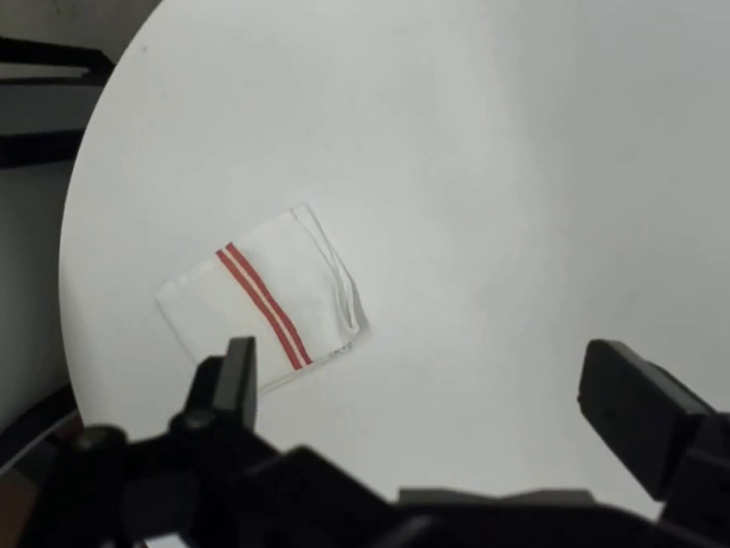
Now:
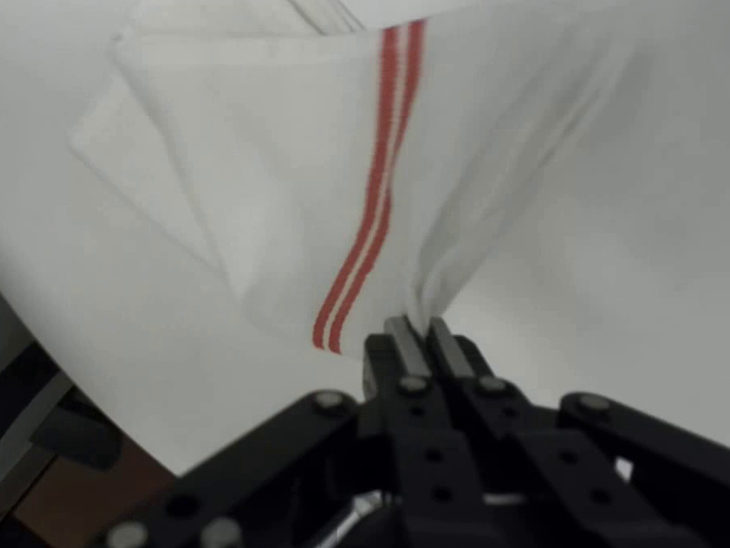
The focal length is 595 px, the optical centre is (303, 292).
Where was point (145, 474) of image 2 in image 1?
hidden
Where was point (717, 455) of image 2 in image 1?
on the gripper
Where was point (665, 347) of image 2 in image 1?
hidden
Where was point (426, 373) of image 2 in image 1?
on the gripper
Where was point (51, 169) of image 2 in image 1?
[150, 301]
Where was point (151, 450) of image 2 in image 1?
hidden
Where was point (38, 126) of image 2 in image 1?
[154, 279]
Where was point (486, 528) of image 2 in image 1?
on the gripper
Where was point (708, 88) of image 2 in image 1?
[477, 387]
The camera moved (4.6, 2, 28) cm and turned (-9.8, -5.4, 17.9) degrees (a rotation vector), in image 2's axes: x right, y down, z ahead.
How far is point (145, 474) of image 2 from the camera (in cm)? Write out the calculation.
In image 1: hidden, so can't triangulate
Estimated depth ≈ 128.6 cm
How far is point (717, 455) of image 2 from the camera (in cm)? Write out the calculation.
In image 1: it moves with the camera, so can't triangulate
Estimated depth ≈ 10.5 cm
